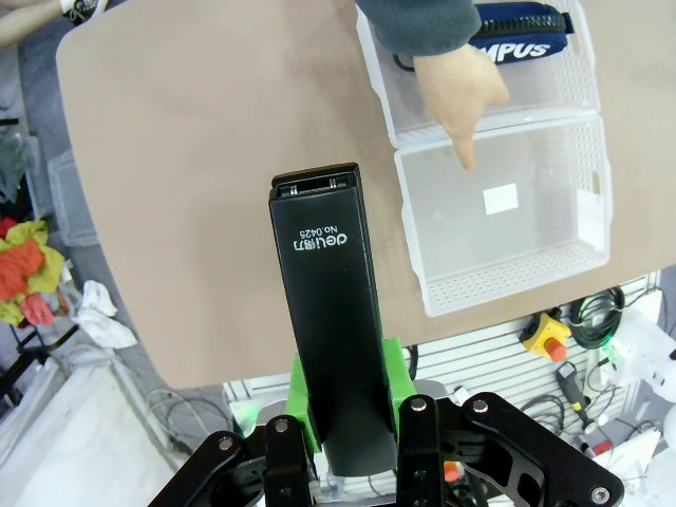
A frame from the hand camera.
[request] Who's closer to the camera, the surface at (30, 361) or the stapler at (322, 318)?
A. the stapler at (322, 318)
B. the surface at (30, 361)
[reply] A
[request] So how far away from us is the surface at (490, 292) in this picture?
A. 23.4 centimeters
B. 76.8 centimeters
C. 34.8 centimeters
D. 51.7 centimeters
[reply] D
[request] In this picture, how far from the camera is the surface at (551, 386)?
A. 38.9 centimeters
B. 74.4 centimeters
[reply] B
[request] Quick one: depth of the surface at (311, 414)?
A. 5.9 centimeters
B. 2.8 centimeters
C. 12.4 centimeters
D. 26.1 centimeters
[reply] C
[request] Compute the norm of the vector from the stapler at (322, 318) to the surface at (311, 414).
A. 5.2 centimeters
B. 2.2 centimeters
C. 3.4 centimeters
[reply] C
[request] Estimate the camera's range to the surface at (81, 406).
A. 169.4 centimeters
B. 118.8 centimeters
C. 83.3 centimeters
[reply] B
